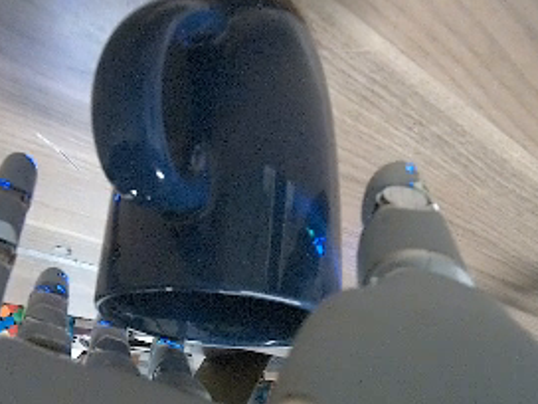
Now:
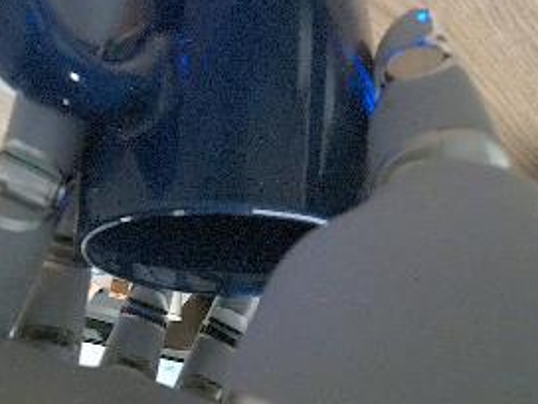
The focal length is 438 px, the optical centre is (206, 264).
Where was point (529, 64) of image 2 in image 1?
[518, 208]
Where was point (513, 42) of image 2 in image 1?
[497, 195]
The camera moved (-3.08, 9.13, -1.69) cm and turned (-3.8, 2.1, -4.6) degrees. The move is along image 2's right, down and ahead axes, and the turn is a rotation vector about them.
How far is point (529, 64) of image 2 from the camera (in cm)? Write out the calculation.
Match in image 1: (518, 208)
Lens distortion: small, but non-square pixels can throw off triangulation
Depth ≈ 30.3 cm
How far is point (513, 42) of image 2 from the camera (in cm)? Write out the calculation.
Match in image 1: (497, 195)
Lens distortion: small, but non-square pixels can throw off triangulation
Depth ≈ 28.8 cm
